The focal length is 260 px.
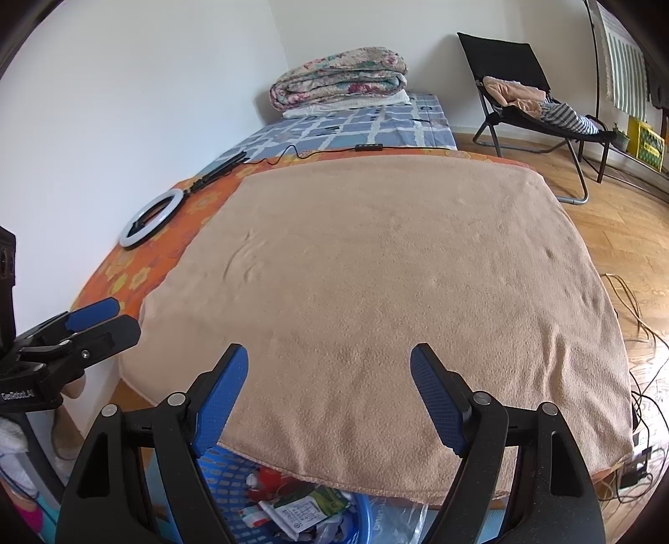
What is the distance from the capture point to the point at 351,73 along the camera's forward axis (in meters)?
0.974

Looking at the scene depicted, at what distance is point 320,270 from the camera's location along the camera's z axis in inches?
12.17

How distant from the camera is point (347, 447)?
0.568 ft

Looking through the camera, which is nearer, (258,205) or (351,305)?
(351,305)

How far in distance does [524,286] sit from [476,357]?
0.369ft

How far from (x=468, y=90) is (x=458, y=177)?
57.49 inches

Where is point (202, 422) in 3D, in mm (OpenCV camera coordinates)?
(-40, 45, 64)

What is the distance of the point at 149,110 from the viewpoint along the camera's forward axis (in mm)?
631

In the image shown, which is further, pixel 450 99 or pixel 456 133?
pixel 456 133

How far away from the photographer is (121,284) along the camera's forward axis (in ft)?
1.456

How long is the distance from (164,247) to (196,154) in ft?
2.194

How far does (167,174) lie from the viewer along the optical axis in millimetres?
802

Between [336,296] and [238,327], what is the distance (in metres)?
0.116

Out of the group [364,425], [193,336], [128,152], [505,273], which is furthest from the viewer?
[128,152]

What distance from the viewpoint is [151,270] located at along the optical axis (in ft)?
1.431

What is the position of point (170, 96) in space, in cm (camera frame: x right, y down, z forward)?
(-64.2, -73.7, 69.6)

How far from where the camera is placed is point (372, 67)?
90.6 centimetres
